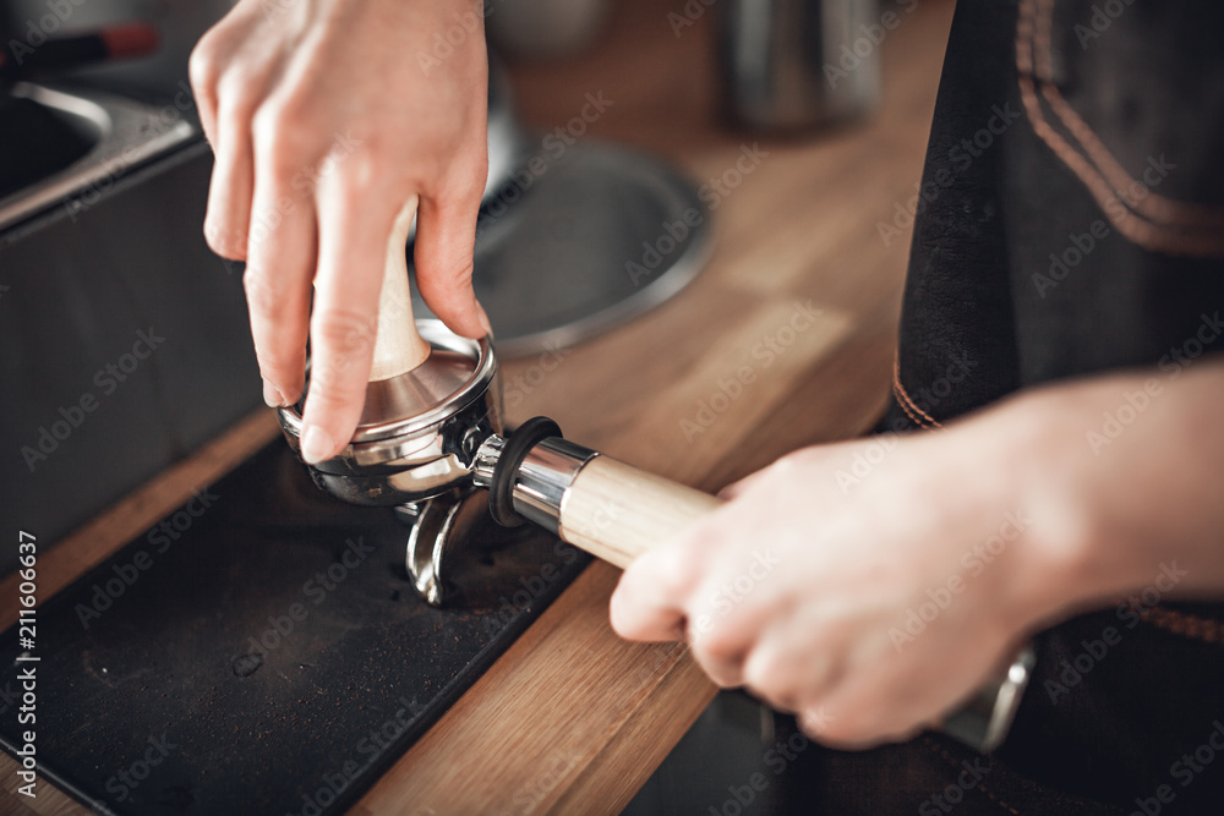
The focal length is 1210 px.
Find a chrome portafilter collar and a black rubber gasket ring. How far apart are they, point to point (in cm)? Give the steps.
Chrome portafilter collar: pixel (413, 425), depth ~ 35.5 cm
Black rubber gasket ring: pixel (512, 467), depth ~ 34.7 cm
Gap in the image plane ~ 3.2 cm
Depth gap = 35.5 - 34.7 = 0.8 cm
Straight-line distance = sqrt(gap in the image plane**2 + depth gap**2) = sqrt(3.2**2 + 0.8**2) = 3.3 cm
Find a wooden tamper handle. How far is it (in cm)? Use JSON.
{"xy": [397, 306], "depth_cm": 36.2}
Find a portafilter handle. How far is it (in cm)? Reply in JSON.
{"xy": [649, 520], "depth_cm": 32.1}
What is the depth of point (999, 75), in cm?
34.0
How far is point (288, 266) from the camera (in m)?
0.337
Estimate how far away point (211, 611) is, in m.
0.397
